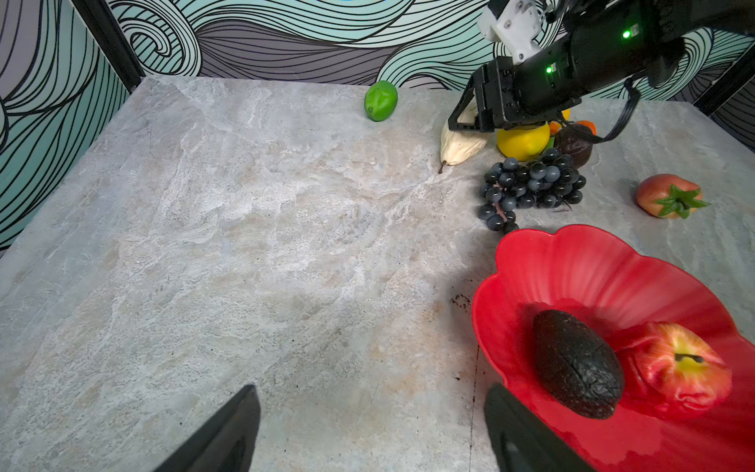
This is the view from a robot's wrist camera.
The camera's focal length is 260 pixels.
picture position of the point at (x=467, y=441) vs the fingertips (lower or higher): Lower.
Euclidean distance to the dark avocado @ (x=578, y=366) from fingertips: 20 cm.
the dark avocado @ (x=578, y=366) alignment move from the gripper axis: Right: 16 cm / down: 9 cm.
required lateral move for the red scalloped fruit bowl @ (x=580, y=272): Right.
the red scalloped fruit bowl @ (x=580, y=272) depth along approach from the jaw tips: 18 cm.
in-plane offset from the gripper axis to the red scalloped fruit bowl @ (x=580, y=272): Right: 23 cm / down: 7 cm.
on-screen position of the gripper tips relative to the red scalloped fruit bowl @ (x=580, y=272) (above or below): Below.
